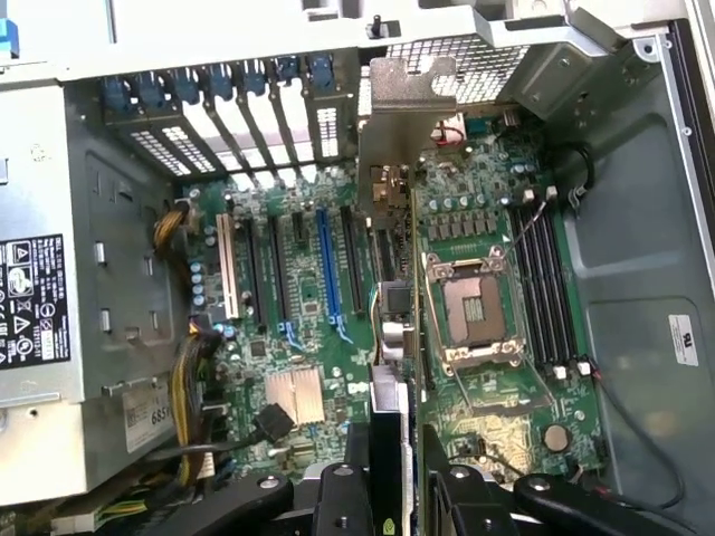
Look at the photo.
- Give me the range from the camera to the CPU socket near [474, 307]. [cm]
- roughly 37.0 centimeters
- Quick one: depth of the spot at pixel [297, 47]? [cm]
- roughly 23.2 centimeters
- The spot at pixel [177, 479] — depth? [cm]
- roughly 28.4 centimeters
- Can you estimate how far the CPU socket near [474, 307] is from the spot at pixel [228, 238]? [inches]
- roughly 8.3 inches
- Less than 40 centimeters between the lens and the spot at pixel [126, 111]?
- yes
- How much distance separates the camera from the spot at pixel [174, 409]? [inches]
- roughly 10.9 inches
